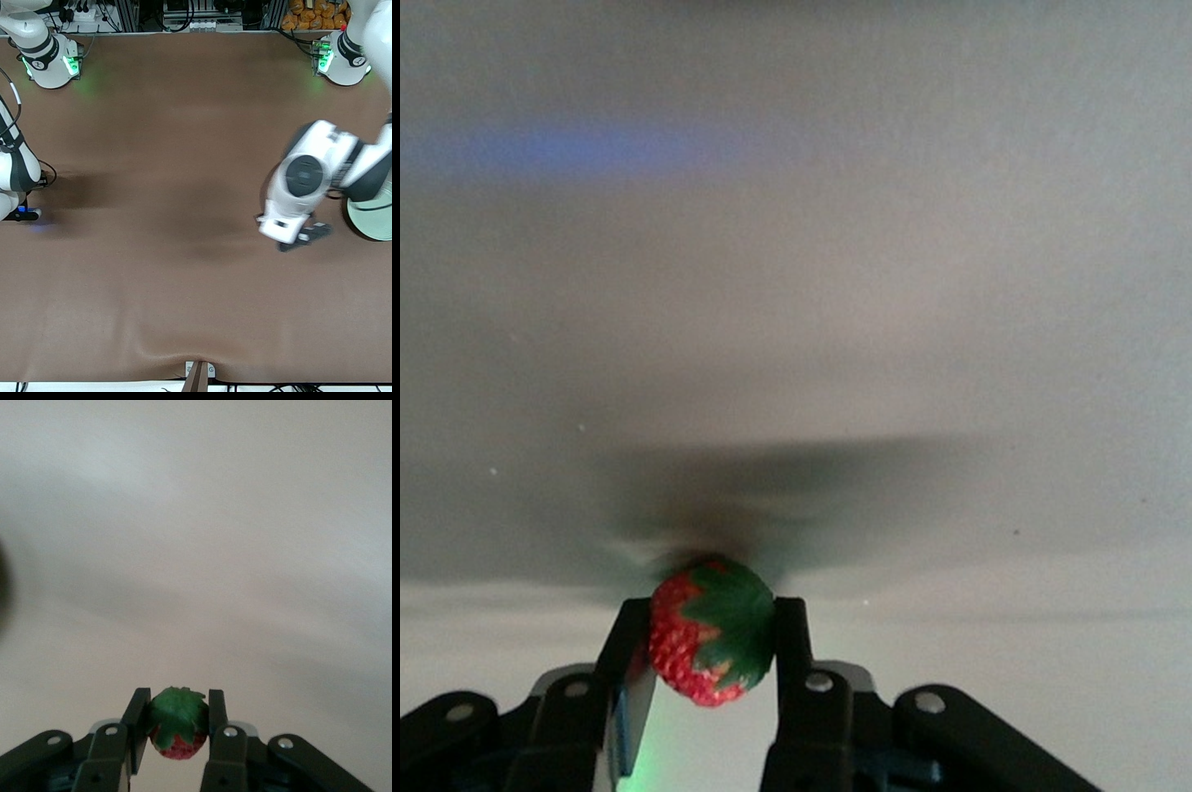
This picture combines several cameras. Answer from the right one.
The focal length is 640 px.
The image puts the spot at pixel (1001, 276) at a depth of four inches.
Of the pair the strawberry near (708, 629) and the spot at pixel (1160, 750), the one farther out is the spot at pixel (1160, 750).
The depth of the spot at pixel (1189, 55) is three inches.
The range offset of the spot at pixel (611, 712) beyond the spot at pixel (1056, 193) is one inch.
Measured in 3D, the distance from the spot at pixel (1001, 276) to the strawberry near (708, 629) is four inches.
